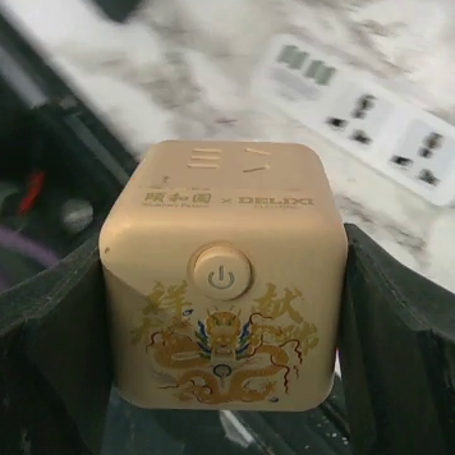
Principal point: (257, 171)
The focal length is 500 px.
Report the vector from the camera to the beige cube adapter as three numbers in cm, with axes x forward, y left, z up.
(10.7, 0.7, -1.4)
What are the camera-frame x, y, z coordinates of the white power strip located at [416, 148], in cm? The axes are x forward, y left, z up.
(31.9, -10.1, 1.4)
